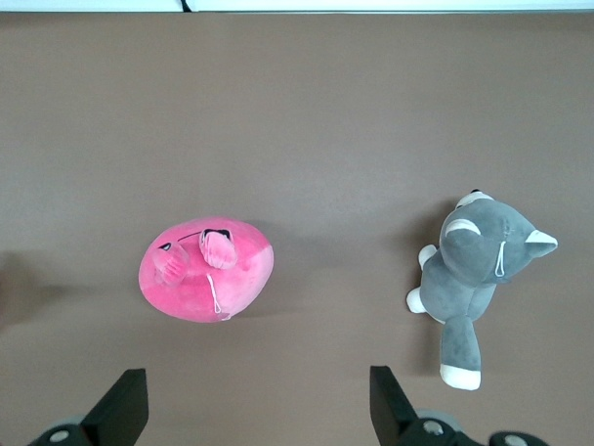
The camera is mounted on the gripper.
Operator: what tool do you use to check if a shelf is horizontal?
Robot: a spirit level
Operator: Is 600 millimetres more than the distance from the fingertips to the pink toy at pixel (207,268)? Answer in JSON.
Robot: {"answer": true}
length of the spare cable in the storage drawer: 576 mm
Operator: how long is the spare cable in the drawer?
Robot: 576 mm
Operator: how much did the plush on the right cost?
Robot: can't tell from the photo
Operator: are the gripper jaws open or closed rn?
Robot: They're open, with a wide gap between them.
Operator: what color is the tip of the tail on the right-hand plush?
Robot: The tail tip is white.
